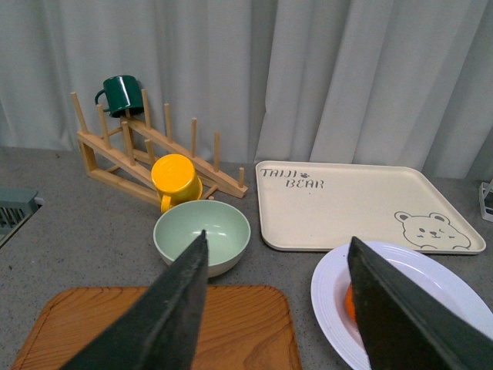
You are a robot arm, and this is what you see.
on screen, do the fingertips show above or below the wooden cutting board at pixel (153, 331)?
above
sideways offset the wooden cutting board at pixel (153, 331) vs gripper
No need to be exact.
29 millimetres to the left
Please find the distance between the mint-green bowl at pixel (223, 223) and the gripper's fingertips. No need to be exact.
394 millimetres
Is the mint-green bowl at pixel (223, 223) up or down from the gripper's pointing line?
down
